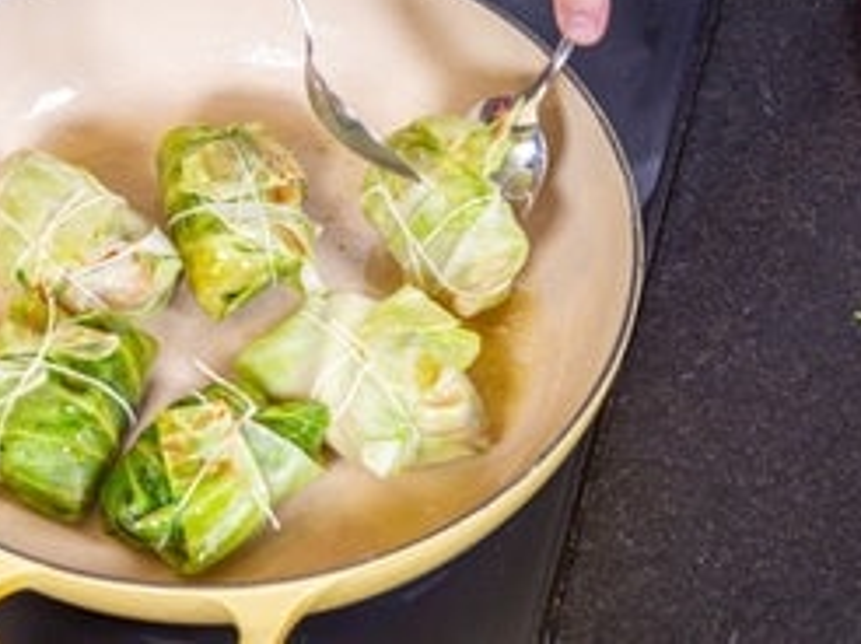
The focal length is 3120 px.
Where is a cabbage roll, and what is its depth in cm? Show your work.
Position in the image: (376, 376)
Endpoints: (264, 334), (484, 418)
Size in pixels = sqrt((484 - 264)^2 + (418 - 334)^2) = 235 px
Actual size ≈ 8.4 cm
Distance from the camera = focal length * actual size / size in pixels = 3120 * 8.4 / 235 = 111.5 cm
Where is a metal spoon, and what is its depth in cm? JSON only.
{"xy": [320, 85], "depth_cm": 120.7}
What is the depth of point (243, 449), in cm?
107.9
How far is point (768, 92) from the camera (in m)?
1.225
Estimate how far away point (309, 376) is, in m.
1.113
